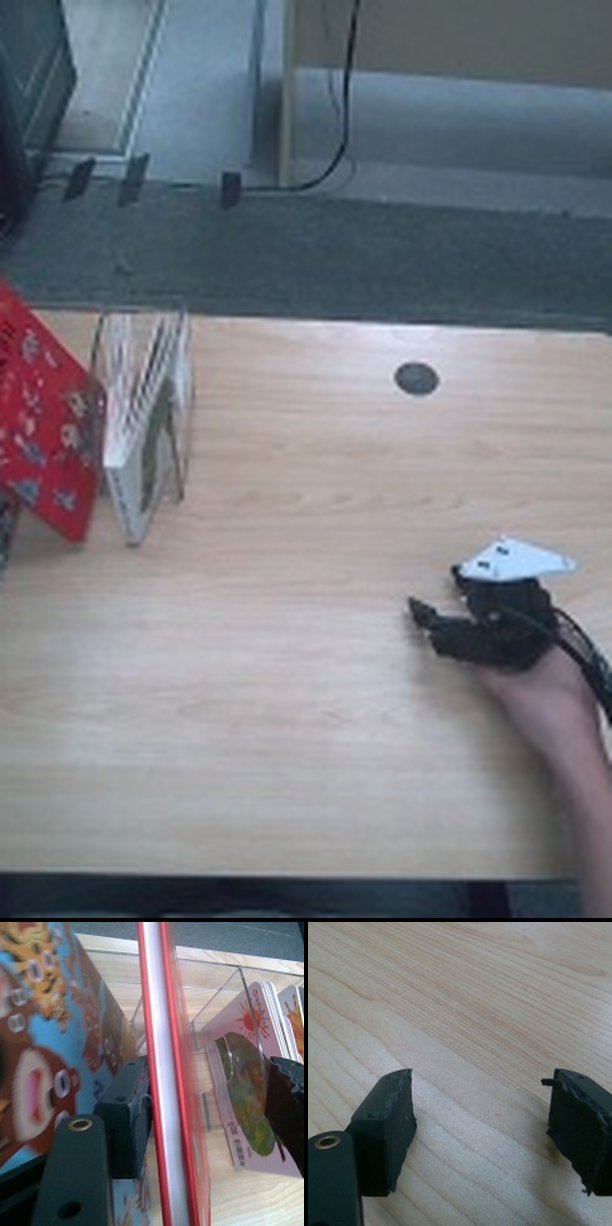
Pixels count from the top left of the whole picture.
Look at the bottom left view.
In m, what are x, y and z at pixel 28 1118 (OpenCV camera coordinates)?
(-0.042, 0.015, 0.099)

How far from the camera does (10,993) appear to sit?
0.332 ft

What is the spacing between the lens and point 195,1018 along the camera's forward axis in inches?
14.12

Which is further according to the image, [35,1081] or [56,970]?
[56,970]

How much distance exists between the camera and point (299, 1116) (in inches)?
3.12

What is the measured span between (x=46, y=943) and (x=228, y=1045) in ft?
0.671

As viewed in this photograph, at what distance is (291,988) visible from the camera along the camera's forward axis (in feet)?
0.802

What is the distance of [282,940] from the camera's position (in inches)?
55.42

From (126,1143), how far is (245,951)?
4.835 feet

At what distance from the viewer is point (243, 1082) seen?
263 mm

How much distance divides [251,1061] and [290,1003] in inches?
2.63

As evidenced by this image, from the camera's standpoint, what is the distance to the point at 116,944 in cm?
37.1

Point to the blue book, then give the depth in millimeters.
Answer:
(10, 1041), 97 millimeters

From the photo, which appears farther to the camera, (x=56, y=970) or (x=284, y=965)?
(x=284, y=965)

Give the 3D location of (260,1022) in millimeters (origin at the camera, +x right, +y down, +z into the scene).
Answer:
(94, -44, 228)

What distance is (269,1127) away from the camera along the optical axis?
0.824ft

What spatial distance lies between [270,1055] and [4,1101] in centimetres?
19.9

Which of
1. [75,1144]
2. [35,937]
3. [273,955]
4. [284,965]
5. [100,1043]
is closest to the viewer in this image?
[75,1144]

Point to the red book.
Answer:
(169, 1049)
